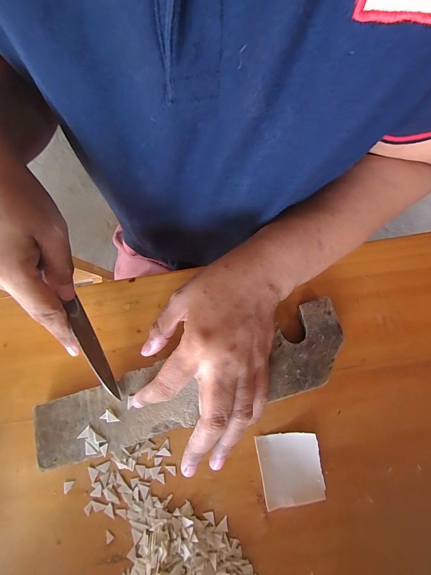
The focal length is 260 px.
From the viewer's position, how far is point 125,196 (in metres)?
0.242

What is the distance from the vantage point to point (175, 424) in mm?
207

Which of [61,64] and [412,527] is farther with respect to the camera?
[412,527]

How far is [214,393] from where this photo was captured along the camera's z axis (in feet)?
0.570

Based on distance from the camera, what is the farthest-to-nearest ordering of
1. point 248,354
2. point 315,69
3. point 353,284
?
point 353,284 > point 248,354 > point 315,69

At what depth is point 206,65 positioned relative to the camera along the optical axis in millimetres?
144

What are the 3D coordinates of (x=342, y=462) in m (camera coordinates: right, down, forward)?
(0.103, 0.141, 0.208)

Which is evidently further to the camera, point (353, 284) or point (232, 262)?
point (353, 284)

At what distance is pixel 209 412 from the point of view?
0.564 ft

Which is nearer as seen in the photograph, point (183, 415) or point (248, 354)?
point (248, 354)

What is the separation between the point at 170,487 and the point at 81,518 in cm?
7.4

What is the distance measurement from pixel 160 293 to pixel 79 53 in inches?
6.80

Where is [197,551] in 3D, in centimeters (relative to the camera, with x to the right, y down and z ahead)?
(-1.3, 19.4, 19.0)

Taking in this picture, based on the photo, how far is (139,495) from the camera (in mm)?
206

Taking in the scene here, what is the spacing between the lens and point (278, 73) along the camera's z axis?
0.136 metres

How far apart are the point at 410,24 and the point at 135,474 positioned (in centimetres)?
32.2

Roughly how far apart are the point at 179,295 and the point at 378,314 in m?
0.184

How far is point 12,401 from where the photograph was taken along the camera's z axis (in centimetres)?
22.3

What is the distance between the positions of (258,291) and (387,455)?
0.174 meters

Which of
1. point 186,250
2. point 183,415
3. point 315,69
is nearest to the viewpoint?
point 315,69

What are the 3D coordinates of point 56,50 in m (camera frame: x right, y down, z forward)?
(-0.089, -0.133, 0.144)

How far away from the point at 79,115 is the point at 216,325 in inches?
6.62

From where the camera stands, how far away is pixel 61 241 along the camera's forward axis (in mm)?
190
